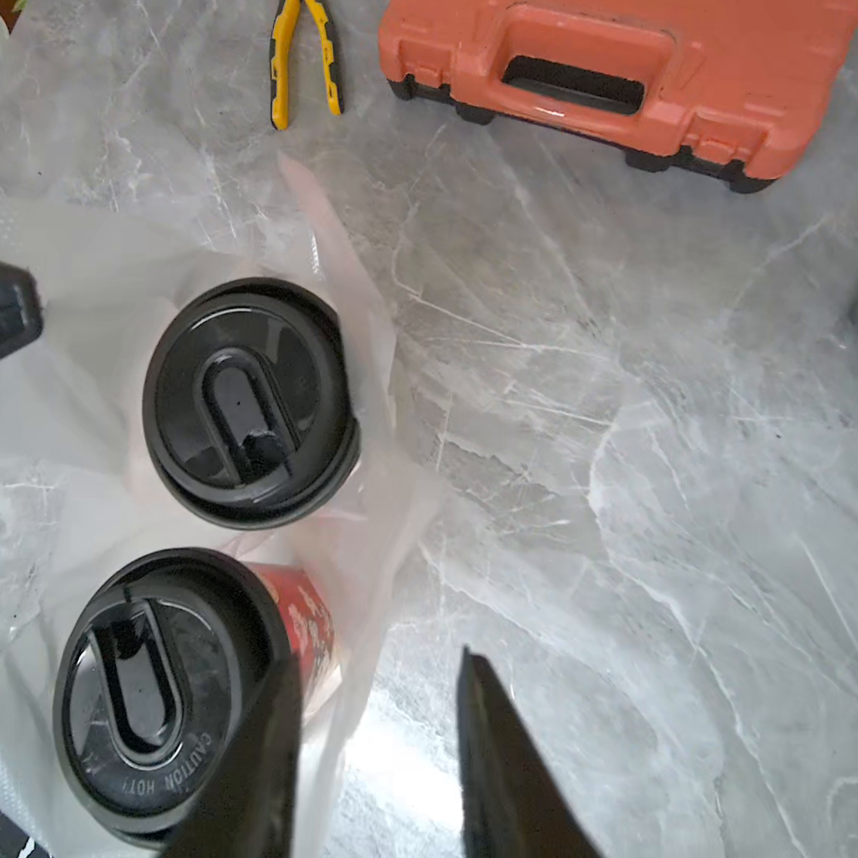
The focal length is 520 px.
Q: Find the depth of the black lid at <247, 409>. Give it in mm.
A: Somewhere near 194 millimetres.
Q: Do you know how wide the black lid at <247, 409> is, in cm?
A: Approximately 8.2 centimetres.
